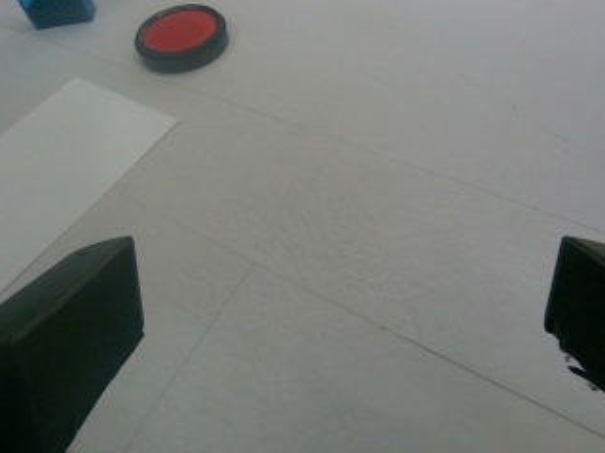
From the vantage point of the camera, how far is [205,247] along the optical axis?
0.212 metres

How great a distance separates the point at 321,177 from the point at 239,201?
47mm

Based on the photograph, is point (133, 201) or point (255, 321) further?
point (133, 201)

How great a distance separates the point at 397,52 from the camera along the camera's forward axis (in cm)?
28.4

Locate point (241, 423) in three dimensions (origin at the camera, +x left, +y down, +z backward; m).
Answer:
(0.024, 0.079, -0.165)

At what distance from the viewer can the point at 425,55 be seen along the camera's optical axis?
11.00 inches

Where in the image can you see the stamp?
[55,12]

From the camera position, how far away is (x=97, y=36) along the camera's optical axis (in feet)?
1.088

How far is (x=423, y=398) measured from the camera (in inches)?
6.43

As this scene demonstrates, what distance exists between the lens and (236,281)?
7.87 inches

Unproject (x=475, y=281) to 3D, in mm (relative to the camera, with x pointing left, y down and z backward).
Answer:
(-79, 25, -188)

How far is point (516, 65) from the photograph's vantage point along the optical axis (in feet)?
0.871

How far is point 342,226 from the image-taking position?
0.693 ft

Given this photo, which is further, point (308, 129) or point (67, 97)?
point (67, 97)

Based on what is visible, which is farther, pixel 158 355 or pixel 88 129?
pixel 88 129

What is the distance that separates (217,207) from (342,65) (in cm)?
13.7

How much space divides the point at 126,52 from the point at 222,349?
0.829ft

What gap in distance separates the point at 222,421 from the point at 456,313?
4.29 inches
